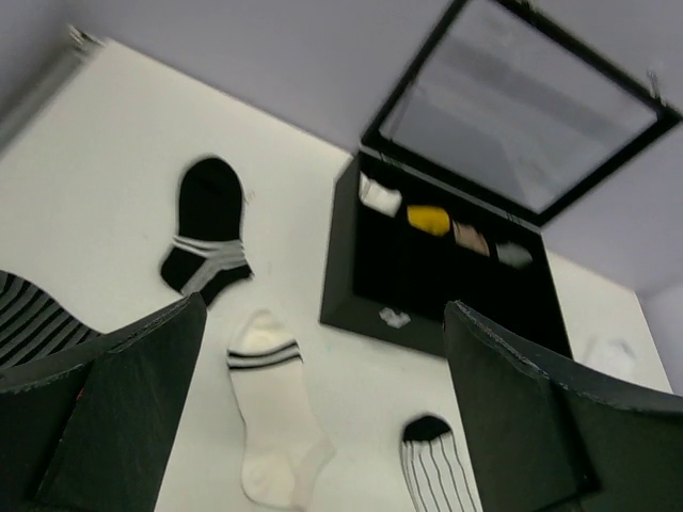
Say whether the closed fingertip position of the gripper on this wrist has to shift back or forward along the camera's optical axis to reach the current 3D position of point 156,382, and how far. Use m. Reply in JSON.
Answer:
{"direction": "back", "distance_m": 0.038}

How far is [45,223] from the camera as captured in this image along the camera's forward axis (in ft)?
1.347

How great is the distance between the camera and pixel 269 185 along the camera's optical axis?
1.874 ft

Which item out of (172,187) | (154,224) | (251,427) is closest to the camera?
(251,427)

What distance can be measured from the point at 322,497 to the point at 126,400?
0.367 meters

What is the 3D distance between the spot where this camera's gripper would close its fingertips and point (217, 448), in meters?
0.300

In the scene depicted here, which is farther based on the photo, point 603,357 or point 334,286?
point 603,357

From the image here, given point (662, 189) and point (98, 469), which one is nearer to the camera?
point (98, 469)

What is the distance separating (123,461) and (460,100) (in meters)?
0.555

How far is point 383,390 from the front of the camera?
0.494m

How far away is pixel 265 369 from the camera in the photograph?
43.5cm

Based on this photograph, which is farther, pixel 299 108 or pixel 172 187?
pixel 299 108

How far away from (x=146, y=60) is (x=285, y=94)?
19.8cm

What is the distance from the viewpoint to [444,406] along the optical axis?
0.521 meters

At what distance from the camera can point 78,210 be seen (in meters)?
0.432

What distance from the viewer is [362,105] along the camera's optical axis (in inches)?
24.30

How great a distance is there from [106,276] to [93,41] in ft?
1.206

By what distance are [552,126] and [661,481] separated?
60.2 cm

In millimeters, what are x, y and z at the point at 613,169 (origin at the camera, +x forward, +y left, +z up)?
(598, -395, 130)

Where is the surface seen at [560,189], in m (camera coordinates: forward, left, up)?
(0.647, -0.345, 0.108)

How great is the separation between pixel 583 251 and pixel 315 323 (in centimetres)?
61.0

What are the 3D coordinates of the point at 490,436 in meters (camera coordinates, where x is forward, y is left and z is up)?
(0.104, -0.038, -0.045)

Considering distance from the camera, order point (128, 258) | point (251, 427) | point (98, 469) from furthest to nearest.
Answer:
point (128, 258), point (251, 427), point (98, 469)

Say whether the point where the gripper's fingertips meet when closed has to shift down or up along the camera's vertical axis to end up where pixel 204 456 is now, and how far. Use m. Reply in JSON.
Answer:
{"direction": "down", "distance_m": 0.160}

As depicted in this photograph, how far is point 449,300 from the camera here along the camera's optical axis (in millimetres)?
574

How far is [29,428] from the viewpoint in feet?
0.219

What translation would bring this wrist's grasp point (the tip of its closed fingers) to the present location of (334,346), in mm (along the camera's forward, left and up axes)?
(344, 0, -85)
